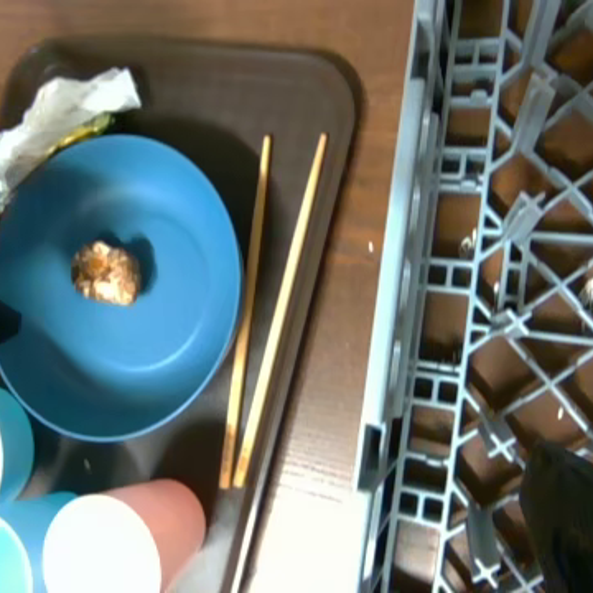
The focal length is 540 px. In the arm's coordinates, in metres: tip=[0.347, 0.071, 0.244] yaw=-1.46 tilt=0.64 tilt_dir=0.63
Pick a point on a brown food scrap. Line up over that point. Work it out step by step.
Brown food scrap: at (107, 279)
Spot straight below the gripper: (371, 411)
Error right in the image ≈ -0.190 m
Error up in the image ≈ 0.076 m
Image right, in the arm's axes = (cos(yaw), sin(yaw)) = (cos(-1.46), sin(-1.46)) = (0.111, -0.994)
Image up, in the arm's axes = (-sin(yaw), cos(yaw)) = (0.994, 0.111)
Move = error right * image right + error up * image up = -0.190 * (0.111, -0.994) + 0.076 * (0.994, 0.111) = (0.054, 0.197) m
Target = tip + move = (0.347, 0.071) + (0.054, 0.197) = (0.401, 0.268) m
Length of the move = sqrt(0.054^2 + 0.197^2) = 0.204 m
Lined up to begin with (within 0.02 m)? 0.204 >= 0.02, so no
